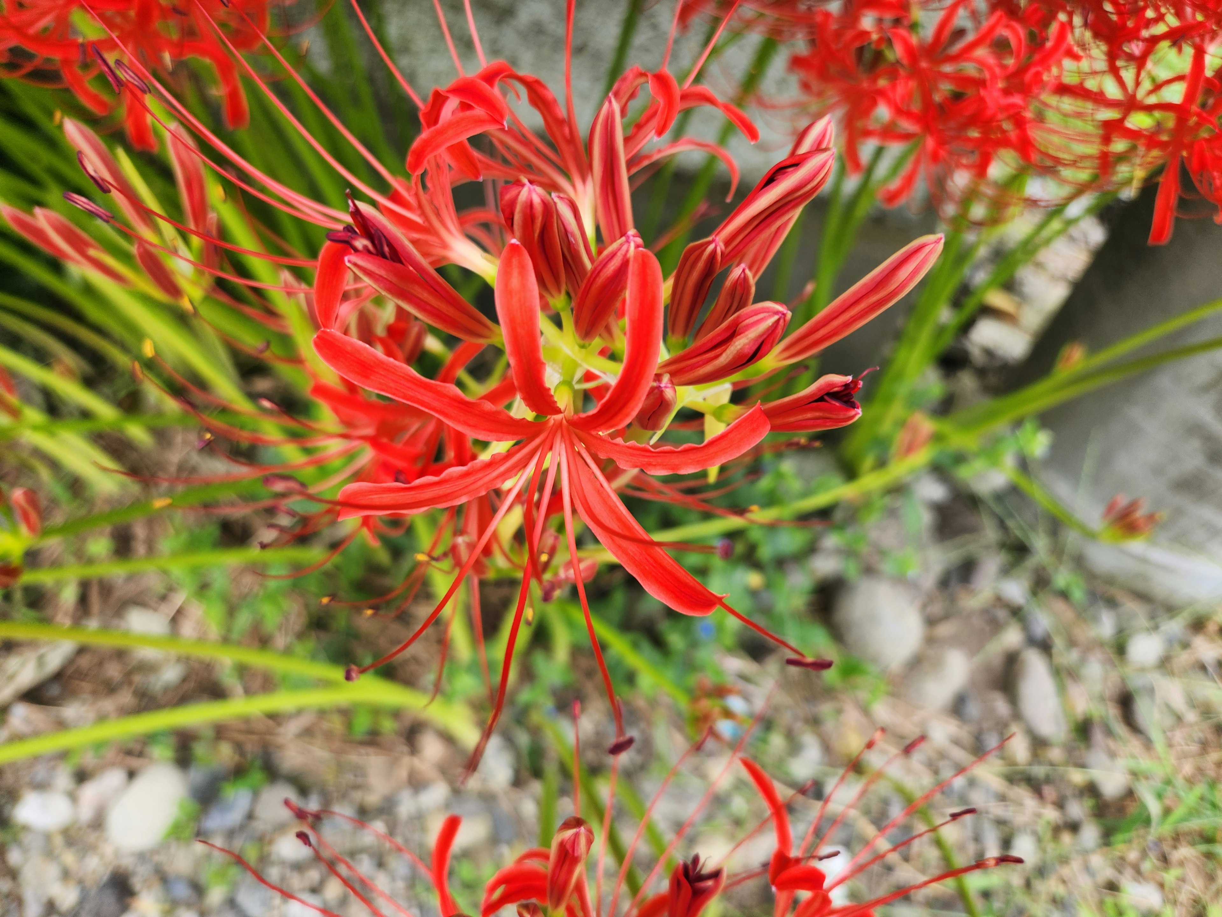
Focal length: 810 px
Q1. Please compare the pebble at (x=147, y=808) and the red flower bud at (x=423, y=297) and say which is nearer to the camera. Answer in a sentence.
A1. The closer one is the red flower bud.

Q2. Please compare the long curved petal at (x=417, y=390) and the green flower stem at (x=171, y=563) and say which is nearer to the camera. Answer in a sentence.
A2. The closer one is the long curved petal.

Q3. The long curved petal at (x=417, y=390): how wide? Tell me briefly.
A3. 0.5 cm, roughly.

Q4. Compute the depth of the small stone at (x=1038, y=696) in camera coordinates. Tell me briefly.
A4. About 35.0 cm.

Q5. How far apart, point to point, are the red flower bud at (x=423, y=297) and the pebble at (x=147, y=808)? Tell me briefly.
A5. approx 25.4 cm

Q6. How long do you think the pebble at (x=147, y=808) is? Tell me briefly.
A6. close to 3.6 cm

